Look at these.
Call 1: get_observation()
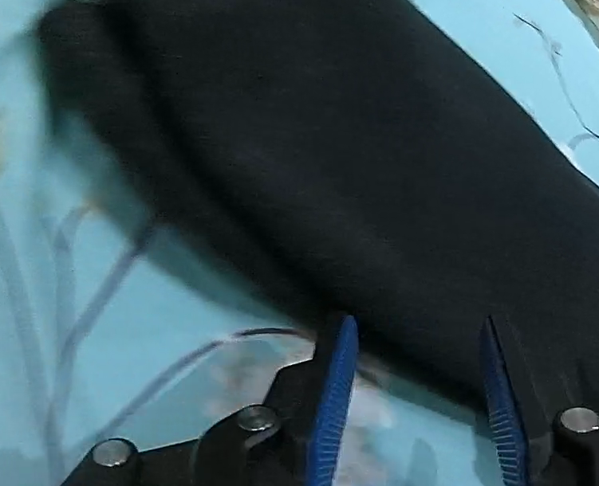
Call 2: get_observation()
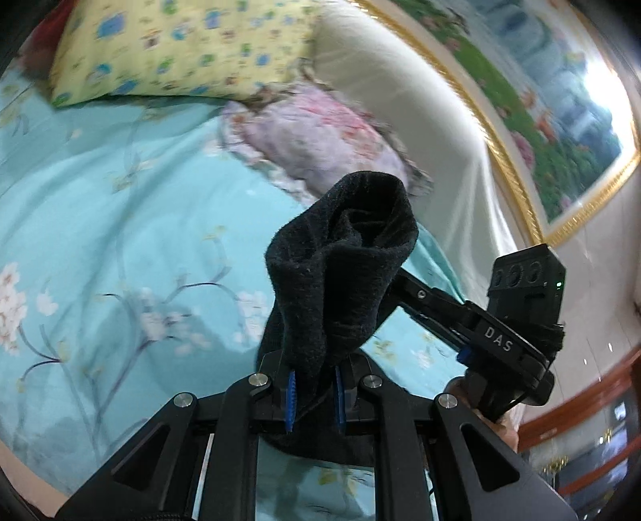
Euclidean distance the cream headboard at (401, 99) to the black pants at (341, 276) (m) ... 0.578
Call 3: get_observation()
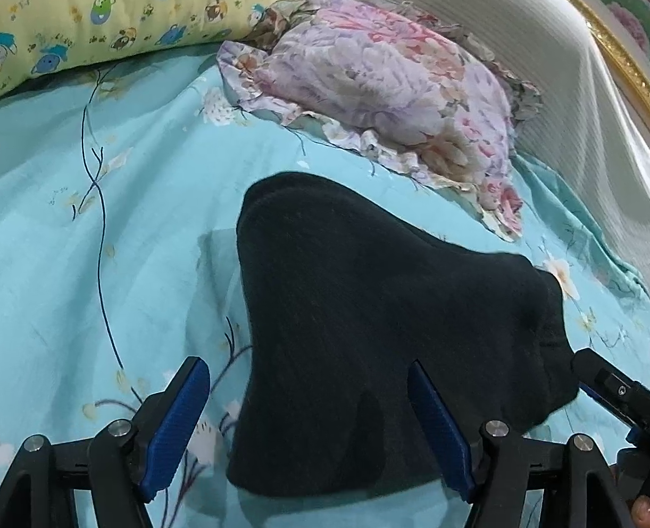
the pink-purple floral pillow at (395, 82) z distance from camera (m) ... 0.353
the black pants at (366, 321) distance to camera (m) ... 0.141
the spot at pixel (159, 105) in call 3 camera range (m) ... 0.250
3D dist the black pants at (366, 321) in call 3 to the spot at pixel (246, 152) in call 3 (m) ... 0.199
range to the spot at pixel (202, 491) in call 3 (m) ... 0.113
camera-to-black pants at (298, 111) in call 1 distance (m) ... 0.141
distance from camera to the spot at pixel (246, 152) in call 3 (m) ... 0.272
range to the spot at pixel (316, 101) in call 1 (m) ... 0.145
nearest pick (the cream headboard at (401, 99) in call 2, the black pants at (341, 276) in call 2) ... black pants
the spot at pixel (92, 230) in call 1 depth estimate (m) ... 0.124
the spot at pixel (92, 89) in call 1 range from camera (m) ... 0.122
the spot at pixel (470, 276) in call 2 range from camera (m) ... 0.743
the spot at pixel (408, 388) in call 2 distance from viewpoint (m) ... 0.378
